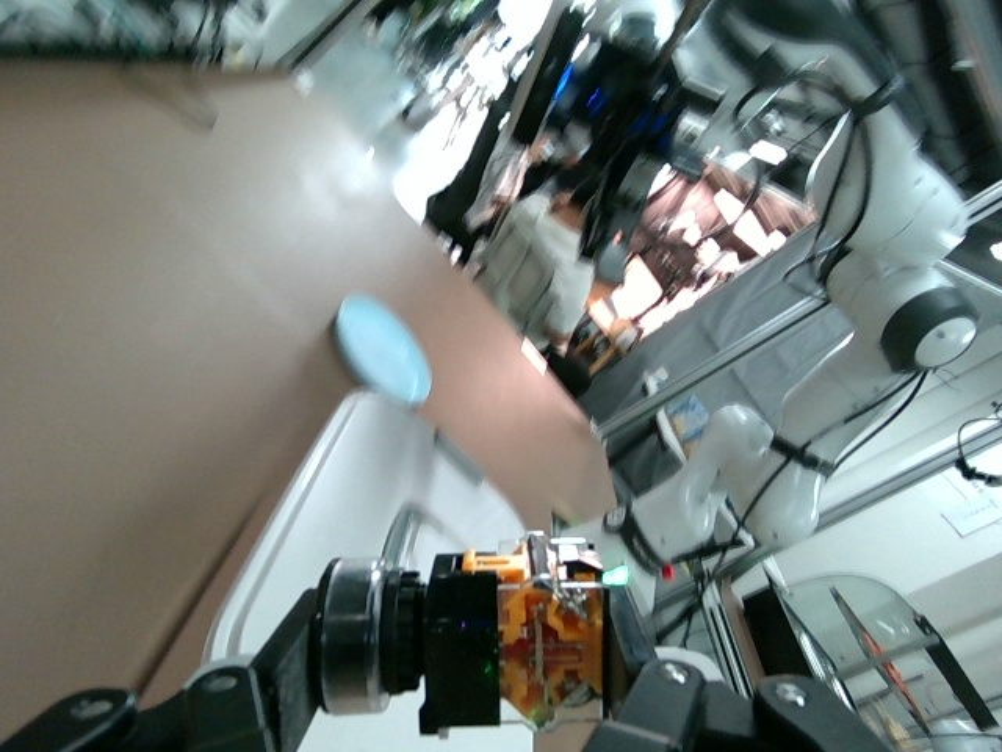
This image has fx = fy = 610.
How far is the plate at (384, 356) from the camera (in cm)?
88.9
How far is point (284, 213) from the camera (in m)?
0.921
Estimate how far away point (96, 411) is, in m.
0.473
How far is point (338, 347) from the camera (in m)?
0.833
